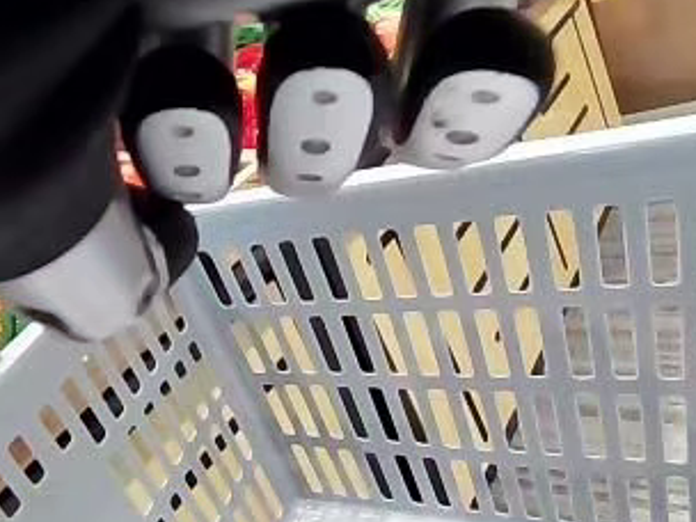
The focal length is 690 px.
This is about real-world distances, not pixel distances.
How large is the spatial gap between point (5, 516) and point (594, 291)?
229 mm

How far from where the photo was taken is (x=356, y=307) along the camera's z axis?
31.6 centimetres

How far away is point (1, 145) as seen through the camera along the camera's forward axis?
0.190ft

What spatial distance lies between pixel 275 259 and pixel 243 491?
0.412 ft

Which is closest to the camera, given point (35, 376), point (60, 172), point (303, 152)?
point (60, 172)

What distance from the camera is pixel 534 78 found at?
0.097m

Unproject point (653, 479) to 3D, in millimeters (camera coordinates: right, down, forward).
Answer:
(119, 87, 325)

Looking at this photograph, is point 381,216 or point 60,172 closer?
point 60,172

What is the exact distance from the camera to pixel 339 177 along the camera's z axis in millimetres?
104

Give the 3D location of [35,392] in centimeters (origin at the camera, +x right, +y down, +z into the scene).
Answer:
(-11.8, 5.1, 25.1)

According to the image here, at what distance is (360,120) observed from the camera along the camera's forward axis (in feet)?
0.305

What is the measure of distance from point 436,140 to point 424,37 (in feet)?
0.050

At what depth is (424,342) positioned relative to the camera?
0.316 meters

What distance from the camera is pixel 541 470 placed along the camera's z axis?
0.339m

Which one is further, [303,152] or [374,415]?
[374,415]

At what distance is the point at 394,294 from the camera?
0.307m

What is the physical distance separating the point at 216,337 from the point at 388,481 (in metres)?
0.111
